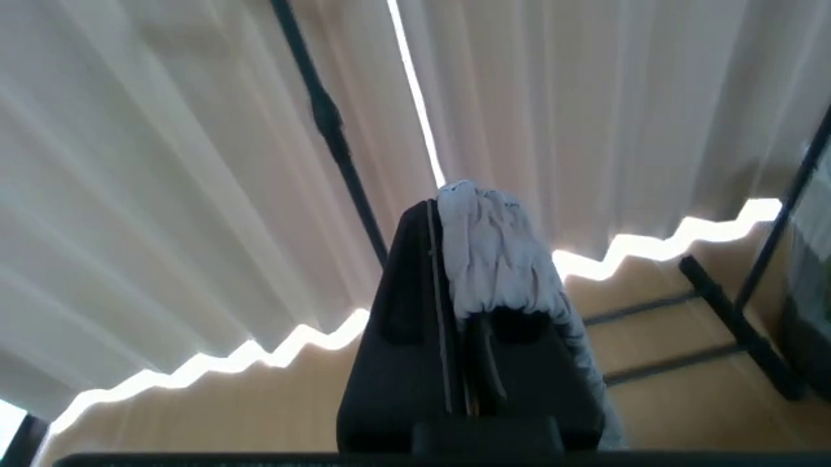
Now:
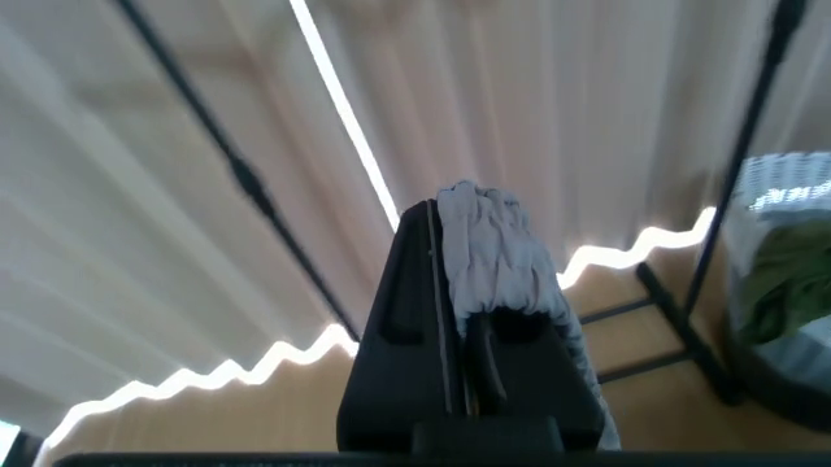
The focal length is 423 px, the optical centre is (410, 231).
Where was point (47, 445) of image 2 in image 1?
[52, 433]
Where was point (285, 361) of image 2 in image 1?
[309, 345]
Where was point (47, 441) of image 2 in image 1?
[52, 428]
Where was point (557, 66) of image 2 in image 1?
[627, 35]
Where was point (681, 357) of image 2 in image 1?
[734, 350]
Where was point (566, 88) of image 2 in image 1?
[632, 61]
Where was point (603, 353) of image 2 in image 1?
[648, 345]
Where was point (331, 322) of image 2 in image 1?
[359, 305]
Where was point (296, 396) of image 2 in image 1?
[322, 384]
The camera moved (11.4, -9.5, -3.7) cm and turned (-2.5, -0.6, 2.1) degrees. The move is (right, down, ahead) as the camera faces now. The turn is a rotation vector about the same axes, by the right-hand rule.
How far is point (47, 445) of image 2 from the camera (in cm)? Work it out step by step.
Match in image 1: (52, 433)
Lens distortion: small
With the camera's turn undone = (52, 433) rotated by (2.5, 0.6, -2.1) degrees = (74, 422)
Disparity in x = 74 − 47 = 27 px
Pixels from centre = 74 − 410 = -336 px
Depth = (focal length × move right − pixels from centre × move ahead) ÷ disparity = (423 × 11.4 − (-336) × (-3.7)) ÷ 27 = (4822.2 − 1243.2) ÷ 27 = 3579 ÷ 27 = 132.6 cm
